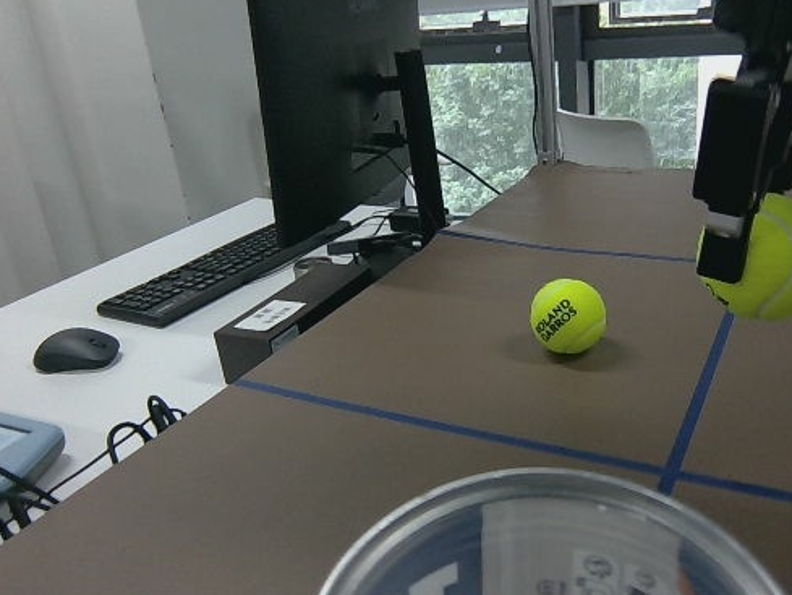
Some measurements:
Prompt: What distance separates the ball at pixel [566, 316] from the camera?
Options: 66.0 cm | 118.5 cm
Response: 66.0 cm

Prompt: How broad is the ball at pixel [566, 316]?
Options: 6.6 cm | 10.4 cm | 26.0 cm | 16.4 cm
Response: 6.6 cm

